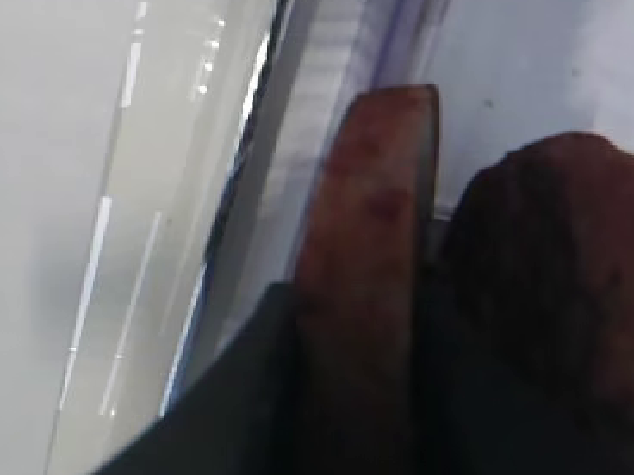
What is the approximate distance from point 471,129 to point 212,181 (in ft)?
0.19

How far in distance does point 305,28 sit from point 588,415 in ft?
0.34

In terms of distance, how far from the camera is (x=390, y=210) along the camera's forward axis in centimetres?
10.5

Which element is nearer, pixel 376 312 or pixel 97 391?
pixel 376 312

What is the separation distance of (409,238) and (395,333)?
0.01 m

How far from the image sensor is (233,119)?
0.17m

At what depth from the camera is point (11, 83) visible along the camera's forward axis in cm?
16.9

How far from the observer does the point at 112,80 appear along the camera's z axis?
0.17 m

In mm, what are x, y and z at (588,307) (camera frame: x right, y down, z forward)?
(35, 9, 109)

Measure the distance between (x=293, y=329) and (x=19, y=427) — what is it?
0.11m

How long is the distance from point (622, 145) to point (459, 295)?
0.06 m

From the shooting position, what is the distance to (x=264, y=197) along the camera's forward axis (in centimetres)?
18.3

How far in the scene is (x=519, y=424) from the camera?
82 mm

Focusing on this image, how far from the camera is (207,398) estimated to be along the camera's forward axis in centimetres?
8.9

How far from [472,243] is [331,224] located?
62mm

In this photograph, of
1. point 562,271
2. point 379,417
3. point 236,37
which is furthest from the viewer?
point 236,37

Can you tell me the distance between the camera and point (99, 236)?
0.18 meters

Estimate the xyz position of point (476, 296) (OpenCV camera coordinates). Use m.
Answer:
(0.029, 0.011, 0.155)

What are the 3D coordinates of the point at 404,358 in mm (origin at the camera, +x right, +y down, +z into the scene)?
(10, 14, 97)

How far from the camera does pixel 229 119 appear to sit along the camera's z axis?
0.17 m

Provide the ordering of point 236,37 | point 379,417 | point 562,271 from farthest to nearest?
point 236,37
point 562,271
point 379,417

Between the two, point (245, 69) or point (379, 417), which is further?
point (245, 69)

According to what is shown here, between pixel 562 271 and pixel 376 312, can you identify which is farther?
pixel 562 271
